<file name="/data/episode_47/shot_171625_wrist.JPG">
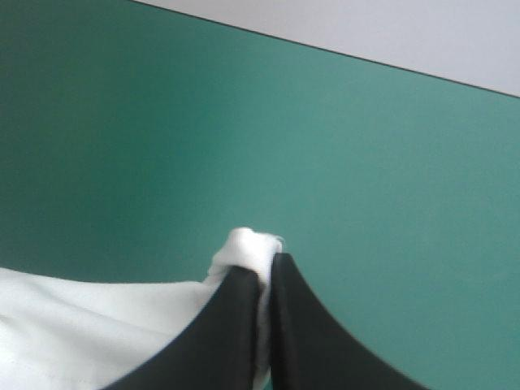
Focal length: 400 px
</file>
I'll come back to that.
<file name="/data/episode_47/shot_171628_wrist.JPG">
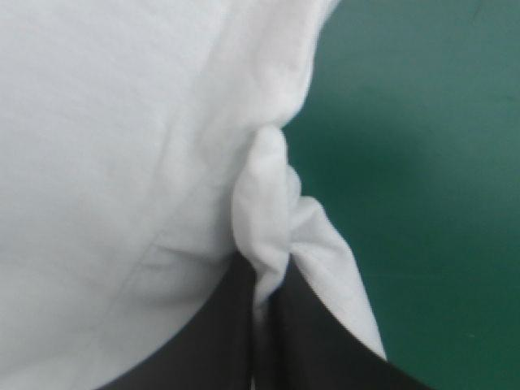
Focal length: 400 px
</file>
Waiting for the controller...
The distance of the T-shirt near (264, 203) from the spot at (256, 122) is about 2.0 cm.
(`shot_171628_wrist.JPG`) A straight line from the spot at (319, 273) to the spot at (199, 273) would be 3.5 cm long.
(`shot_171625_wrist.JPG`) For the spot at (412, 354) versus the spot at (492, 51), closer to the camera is the spot at (412, 354).
